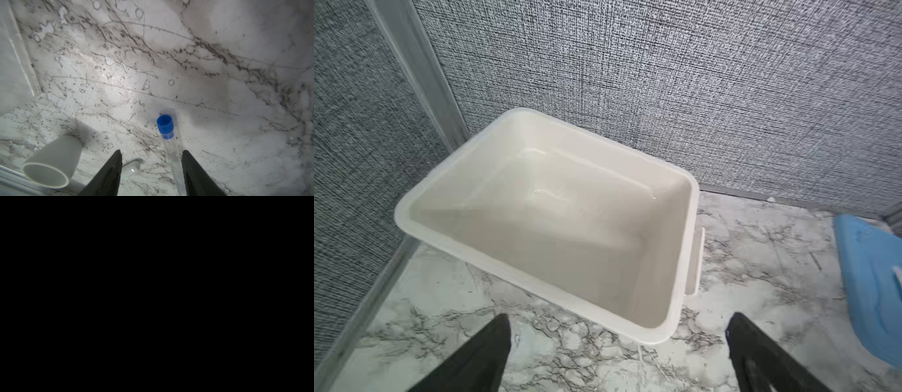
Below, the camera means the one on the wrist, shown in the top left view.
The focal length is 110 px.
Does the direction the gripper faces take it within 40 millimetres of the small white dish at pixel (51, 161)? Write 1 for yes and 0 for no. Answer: 0
